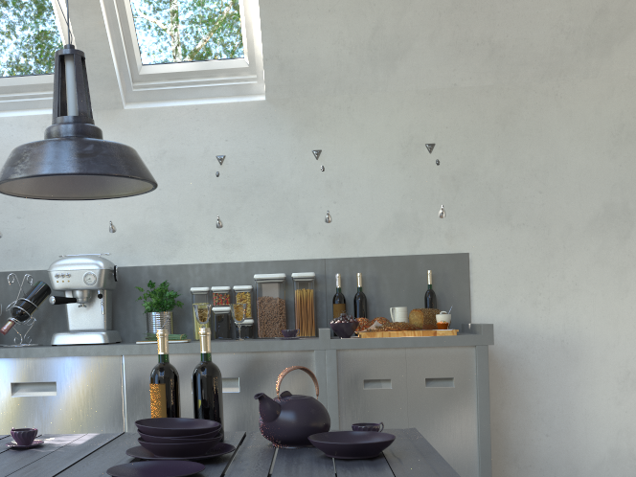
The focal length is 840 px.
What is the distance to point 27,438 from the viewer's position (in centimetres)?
238

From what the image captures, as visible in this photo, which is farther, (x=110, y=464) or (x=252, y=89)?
(x=252, y=89)

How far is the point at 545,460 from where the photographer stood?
181 inches

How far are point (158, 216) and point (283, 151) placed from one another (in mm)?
785

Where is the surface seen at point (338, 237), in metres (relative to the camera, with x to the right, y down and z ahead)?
(0.11, 0.00, 4.69)

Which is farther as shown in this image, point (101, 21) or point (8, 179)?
point (101, 21)

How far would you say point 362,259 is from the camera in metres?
4.67

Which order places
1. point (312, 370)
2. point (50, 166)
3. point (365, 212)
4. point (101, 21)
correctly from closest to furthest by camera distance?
point (50, 166)
point (312, 370)
point (101, 21)
point (365, 212)

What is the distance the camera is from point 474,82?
4.76 meters

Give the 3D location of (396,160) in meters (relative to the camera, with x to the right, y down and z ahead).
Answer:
(0.42, -0.41, 4.73)

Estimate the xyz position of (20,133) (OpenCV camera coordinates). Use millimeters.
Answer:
(-1681, -605, 4733)

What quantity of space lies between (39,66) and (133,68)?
0.54 metres

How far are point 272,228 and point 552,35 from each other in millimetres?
1712

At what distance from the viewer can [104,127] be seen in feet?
15.5

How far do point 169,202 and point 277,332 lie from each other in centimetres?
95

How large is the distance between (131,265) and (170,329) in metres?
0.49

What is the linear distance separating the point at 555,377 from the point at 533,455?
43 cm

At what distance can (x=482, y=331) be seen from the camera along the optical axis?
4079 mm

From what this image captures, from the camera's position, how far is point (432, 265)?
184 inches

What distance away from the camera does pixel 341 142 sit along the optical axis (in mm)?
4736

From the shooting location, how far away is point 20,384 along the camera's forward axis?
162 inches

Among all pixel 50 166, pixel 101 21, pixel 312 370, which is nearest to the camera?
pixel 50 166

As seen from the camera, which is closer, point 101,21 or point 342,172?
point 101,21
